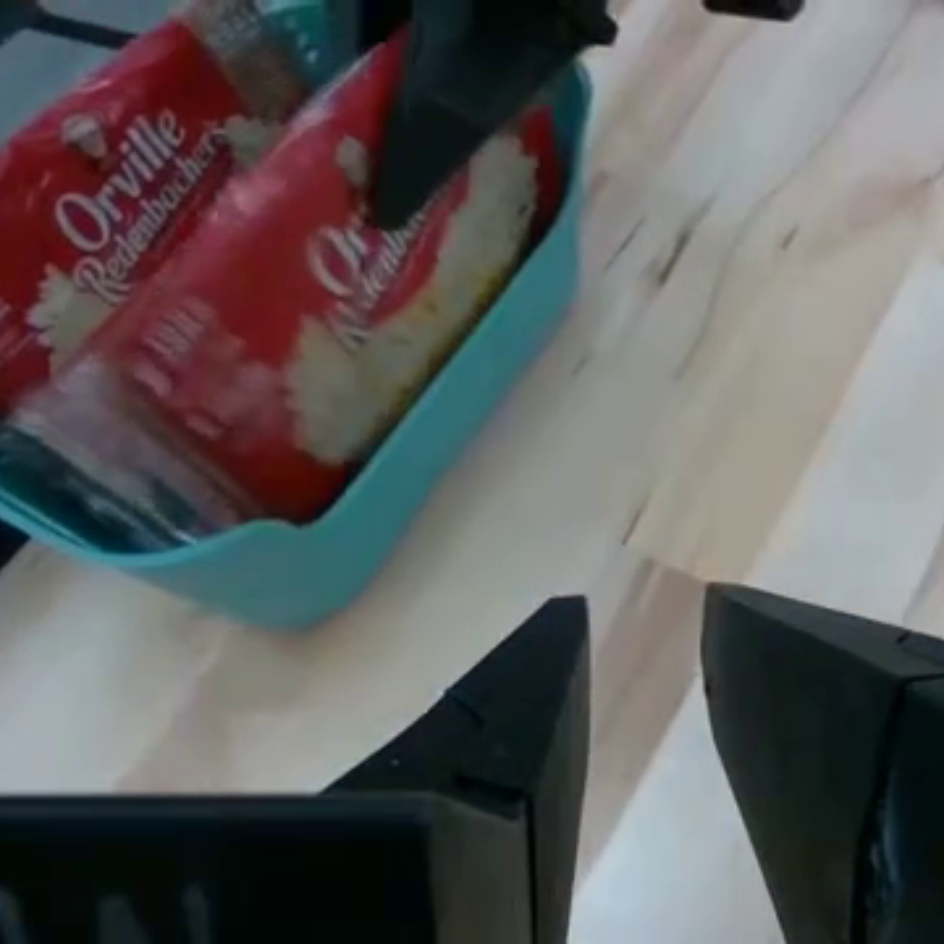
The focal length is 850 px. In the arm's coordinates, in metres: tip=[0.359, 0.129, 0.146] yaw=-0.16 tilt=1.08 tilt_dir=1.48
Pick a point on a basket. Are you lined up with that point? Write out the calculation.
Basket: pixel (279, 565)
Where the gripper would land, going straight down: (680, 913)
Gap right in the picture ≈ -0.093 m
Gap up in the picture ≈ 0.069 m
Picture right, in the arm's axes = (cos(yaw), sin(yaw)) = (cos(-0.16), sin(-0.16)) = (0.987, -0.159)
Picture up, in the arm's axes = (-sin(yaw), cos(yaw)) = (0.159, 0.987)
Move = gap right × picture right + gap up × picture up = -0.093 × (0.987, -0.159) + 0.069 × (0.159, 0.987) = (-0.081, 0.083) m
New position = tip + move = (0.359, 0.129) + (-0.081, 0.083) = (0.278, 0.212) m
Distance to move = √((-0.081)² + 0.083²) = 0.116 m
Lined up (within 0.02 m)? 0.116 ≥ 0.02, so no
